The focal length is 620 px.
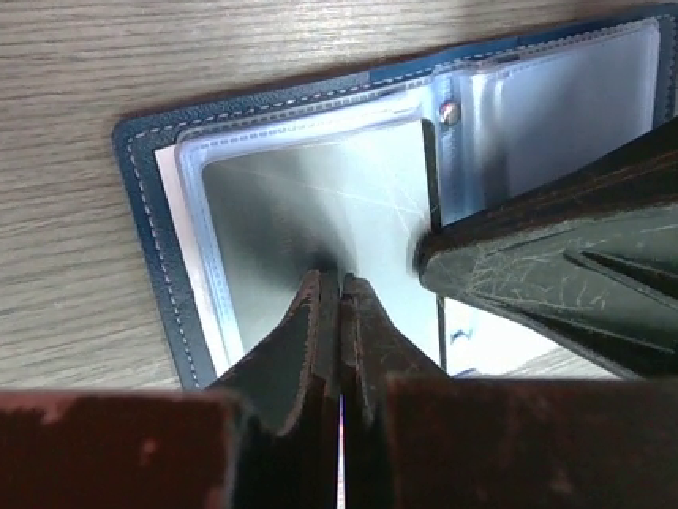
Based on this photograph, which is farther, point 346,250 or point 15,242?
point 346,250

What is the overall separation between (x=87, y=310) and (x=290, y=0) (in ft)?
0.273

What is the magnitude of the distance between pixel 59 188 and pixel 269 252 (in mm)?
49

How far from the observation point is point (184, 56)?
12.7cm

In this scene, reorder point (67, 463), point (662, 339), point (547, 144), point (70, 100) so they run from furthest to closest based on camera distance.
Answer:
point (547, 144) > point (662, 339) > point (70, 100) > point (67, 463)

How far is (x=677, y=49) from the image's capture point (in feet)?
0.583

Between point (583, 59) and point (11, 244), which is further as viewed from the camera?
point (583, 59)

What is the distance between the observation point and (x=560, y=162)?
174 millimetres

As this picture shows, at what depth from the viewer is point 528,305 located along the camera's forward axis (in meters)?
0.153

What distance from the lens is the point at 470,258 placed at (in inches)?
5.83

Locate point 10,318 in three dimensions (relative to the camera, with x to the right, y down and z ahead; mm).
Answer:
(-72, 14, 138)

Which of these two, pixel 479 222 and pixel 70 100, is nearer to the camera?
pixel 70 100

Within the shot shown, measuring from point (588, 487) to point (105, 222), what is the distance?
0.124m

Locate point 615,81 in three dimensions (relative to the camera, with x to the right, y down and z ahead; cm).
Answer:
(7.8, -4.9, 17.1)

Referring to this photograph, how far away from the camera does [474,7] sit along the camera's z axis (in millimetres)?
147

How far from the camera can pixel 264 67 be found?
13.4cm

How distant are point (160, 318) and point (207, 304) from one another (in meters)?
0.012

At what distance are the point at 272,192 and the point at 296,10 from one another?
4.1 cm

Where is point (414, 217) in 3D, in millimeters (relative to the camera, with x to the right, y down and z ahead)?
(20, -10, 162)

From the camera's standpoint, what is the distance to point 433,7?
143 mm

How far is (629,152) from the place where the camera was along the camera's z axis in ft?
0.450

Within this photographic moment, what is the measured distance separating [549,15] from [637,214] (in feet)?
0.208

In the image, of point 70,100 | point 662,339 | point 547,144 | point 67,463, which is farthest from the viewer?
point 547,144
